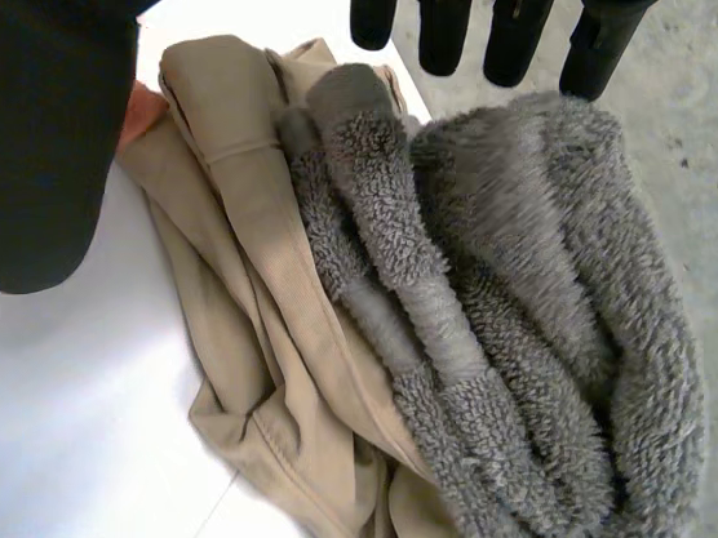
Where in the image can you see the beige garment? column 264, row 332
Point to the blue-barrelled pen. not in the image
